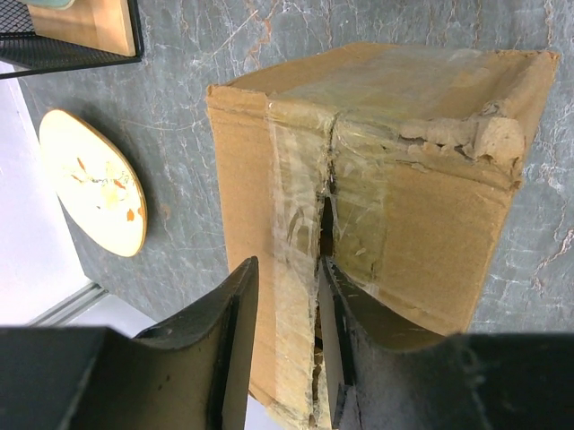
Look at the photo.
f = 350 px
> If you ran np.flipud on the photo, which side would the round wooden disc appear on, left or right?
left
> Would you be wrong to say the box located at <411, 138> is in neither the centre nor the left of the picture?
no
